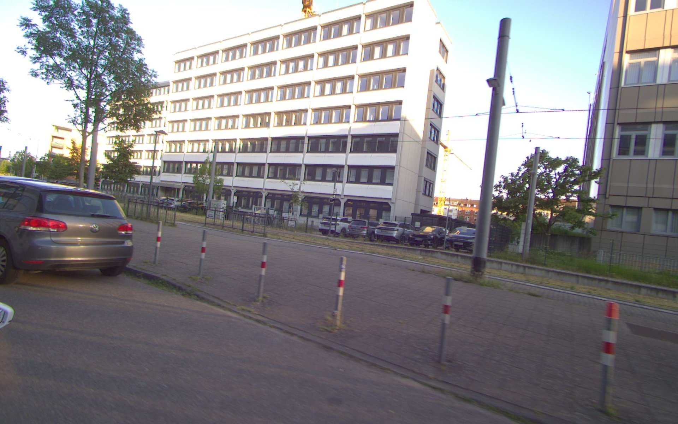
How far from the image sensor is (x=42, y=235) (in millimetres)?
4900

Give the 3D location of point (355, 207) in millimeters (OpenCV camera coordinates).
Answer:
(1550, -1480, 37183)

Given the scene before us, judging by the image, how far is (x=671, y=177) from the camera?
21607 millimetres

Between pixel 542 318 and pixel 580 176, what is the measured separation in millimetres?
19331

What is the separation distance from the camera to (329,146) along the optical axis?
39.5 meters

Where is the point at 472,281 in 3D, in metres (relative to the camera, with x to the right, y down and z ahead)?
(3.24, 1.42, 8.56)

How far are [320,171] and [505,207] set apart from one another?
21.3 metres

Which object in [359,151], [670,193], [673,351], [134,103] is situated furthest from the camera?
[359,151]

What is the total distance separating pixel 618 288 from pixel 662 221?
1259cm

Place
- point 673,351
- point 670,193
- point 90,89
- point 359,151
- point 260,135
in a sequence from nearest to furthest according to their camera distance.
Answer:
point 673,351 < point 90,89 < point 670,193 < point 359,151 < point 260,135

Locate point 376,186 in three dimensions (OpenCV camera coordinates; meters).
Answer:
(3.72, -3.46, 35.56)

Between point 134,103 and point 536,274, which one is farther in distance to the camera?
point 536,274

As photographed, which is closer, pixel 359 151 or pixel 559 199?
pixel 559 199

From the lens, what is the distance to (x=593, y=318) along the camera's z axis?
6.42 m

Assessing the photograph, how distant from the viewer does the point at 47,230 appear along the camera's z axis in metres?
4.97

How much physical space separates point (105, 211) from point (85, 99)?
19.7ft

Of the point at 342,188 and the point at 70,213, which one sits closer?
the point at 70,213

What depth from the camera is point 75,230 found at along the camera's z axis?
5184mm

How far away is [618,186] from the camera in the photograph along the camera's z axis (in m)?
22.9

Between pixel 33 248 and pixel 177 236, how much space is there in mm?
7427

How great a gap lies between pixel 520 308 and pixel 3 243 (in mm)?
8454

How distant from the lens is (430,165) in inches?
1652

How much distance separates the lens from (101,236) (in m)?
5.51
